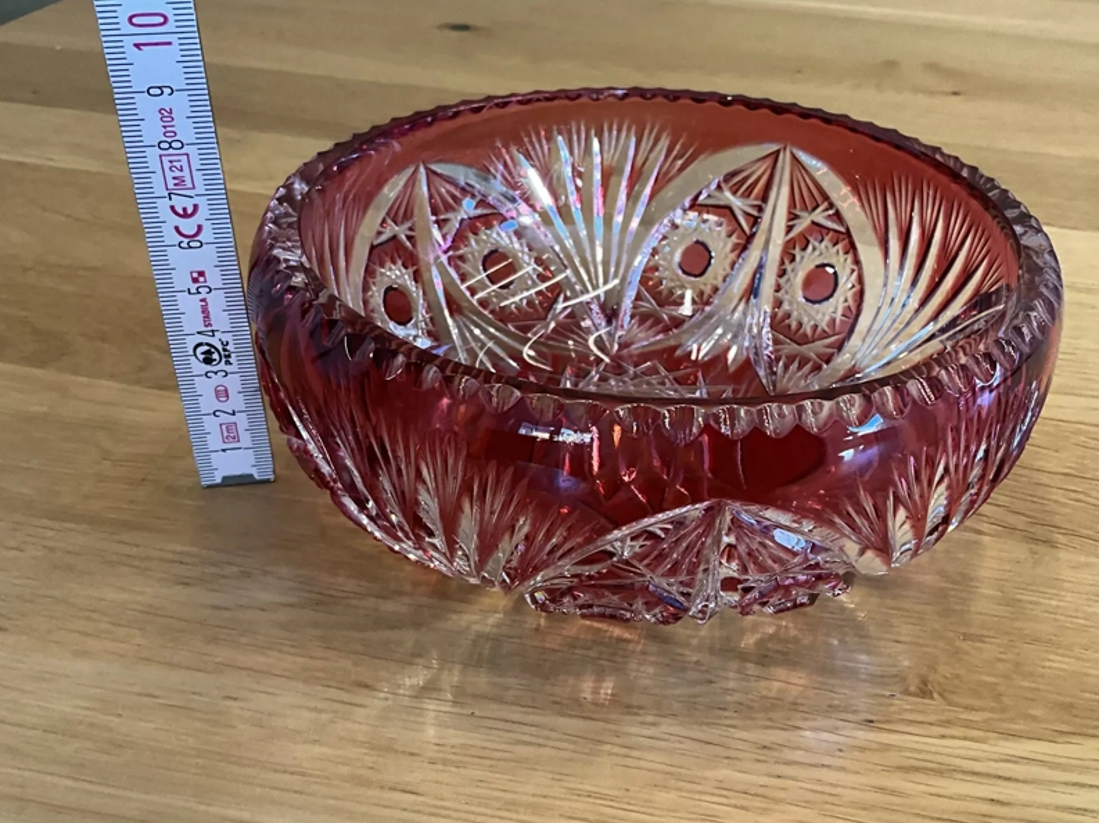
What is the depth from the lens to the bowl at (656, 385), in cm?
24.9
